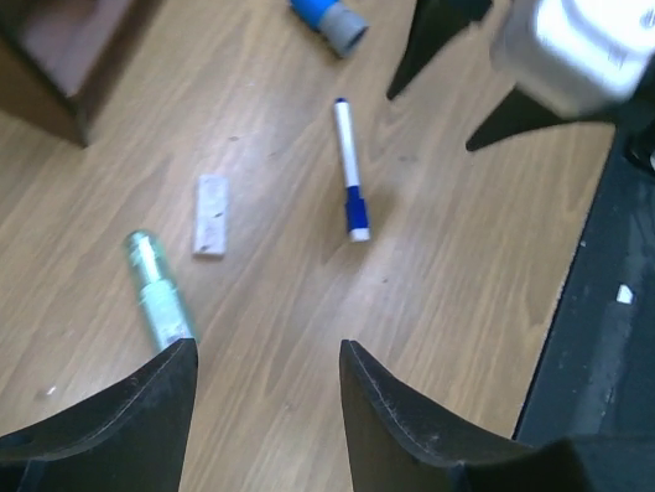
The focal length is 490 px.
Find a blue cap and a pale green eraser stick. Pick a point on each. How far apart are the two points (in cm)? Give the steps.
Blue cap: at (357, 213), depth ≈ 34.8 cm
Pale green eraser stick: at (159, 303), depth ≈ 30.5 cm
Offset across the image ≈ 14.5 cm
Depth offset = 34.8 - 30.5 = 4.3 cm
Total distance = √(offset across the image² + depth offset²) = √(14.5² + 4.3²) = 15.1 cm
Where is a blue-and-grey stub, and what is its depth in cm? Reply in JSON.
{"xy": [328, 14], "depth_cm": 35.6}
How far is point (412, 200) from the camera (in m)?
0.37
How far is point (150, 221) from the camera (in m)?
0.33
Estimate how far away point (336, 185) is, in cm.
36.1
